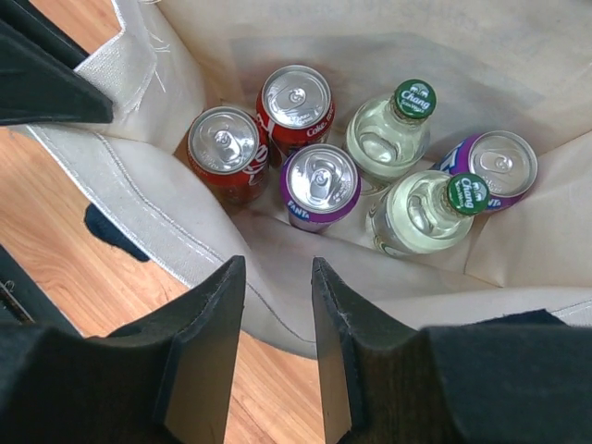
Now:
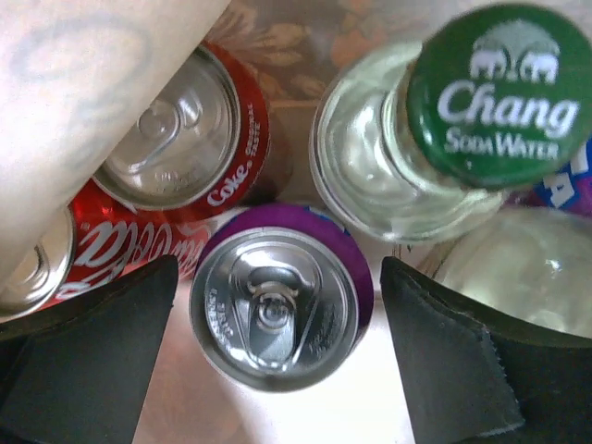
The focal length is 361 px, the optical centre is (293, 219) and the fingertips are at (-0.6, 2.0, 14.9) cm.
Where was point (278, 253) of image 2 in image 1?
[329, 157]
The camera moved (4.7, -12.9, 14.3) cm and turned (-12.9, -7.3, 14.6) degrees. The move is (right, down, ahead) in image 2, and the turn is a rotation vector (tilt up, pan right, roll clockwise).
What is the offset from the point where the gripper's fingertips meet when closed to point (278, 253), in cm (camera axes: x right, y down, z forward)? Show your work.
In image 1: (329, 157)
Lens distortion: small
With the camera's turn undone = (329, 157) rotated by (12.9, 7.3, -14.6) degrees = (351, 53)
Parallax in y = 53 - 253 = -200 px
Pixels from centre = 53 - 219 = -166 px
Depth = (focal length * move down - pixels from centre * move ahead) / parallax = (361 * (-12.9) - (-166) * 14.3) / (-200) = (-4656.9 - (-2373.8)) / (-200) = -2283.1 / (-200) = 11.4 cm
Right of the camera = (x - centre x) * depth / focal length = (278 - 293) * 11.4 / 361 = -0.5 cm
Down from the camera = (y - centre y) * depth / focal length = (253 - 219) * 11.4 / 361 = 1.1 cm
From the fingertips = (right, down, depth) - fingertips = (-0.5, 1.1, 11.4) - (-0.6, 2.0, 14.9) = (0.1, -0.9, -3.5) cm
Would the fingertips close on that exact spot? no
